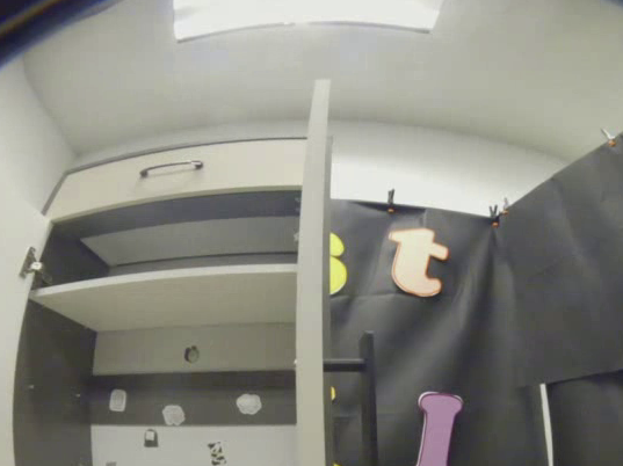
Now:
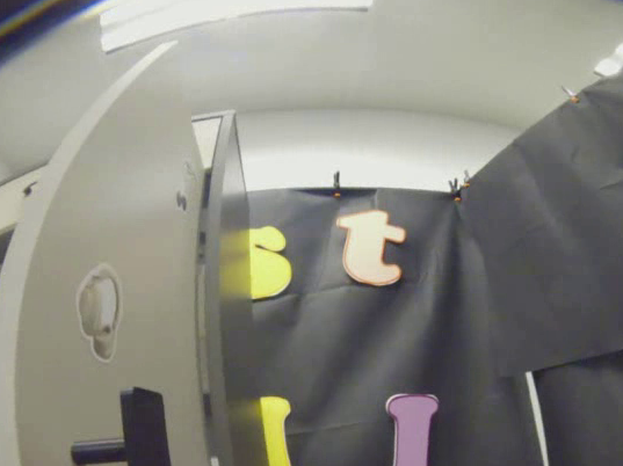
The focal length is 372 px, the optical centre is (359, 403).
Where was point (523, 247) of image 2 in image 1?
[551, 274]
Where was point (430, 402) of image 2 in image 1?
[456, 402]
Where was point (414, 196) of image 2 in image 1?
[458, 218]
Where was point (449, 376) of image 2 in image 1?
[474, 380]
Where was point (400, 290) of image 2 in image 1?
[439, 302]
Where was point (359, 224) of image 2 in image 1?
[408, 239]
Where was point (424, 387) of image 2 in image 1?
[451, 388]
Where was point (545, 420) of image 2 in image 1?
[553, 427]
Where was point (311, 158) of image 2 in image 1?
[370, 171]
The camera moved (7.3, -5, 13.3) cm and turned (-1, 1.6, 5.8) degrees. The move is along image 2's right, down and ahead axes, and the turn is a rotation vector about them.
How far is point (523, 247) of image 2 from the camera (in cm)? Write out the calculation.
Same point in image 1: (551, 274)
Lens distortion: too large to triangulate
Depth by eye: about 83.2 cm
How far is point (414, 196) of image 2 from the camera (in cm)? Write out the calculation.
Same point in image 1: (458, 218)
Lens distortion: too large to triangulate
Depth by eye: about 107.4 cm
